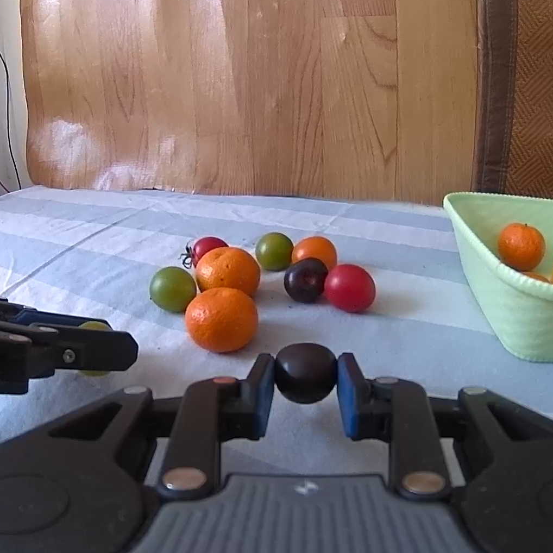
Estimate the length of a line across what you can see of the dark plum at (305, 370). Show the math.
True size ≈ 2.2 cm
Edges: (305, 343), (305, 404)
Size in the image = 404 − 343 = 61 px
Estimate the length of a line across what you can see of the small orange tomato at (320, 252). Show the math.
True size ≈ 3.0 cm
Edges: (294, 247), (336, 255)
Size in the image = √((336 − 294)² + (255 − 247)²) = 43 px
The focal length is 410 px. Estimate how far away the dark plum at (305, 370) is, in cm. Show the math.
Depth = focal length × true size / size in the image = 410 × 2.2 / 61 = 14.8 cm
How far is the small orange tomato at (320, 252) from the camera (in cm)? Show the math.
Depth = focal length × true size / size in the image = 410 × 3.0 / 43 = 28.6 cm
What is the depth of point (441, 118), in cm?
41.2
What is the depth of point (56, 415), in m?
0.16
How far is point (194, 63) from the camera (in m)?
0.48
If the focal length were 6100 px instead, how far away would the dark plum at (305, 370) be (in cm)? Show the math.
Depth = focal length × true size / size in the image = 6100 × 2.2 / 61 = 220.0 cm
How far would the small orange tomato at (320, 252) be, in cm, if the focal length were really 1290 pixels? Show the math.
Depth = focal length × true size / size in the image = 1290 × 3.0 / 43 = 90.0 cm
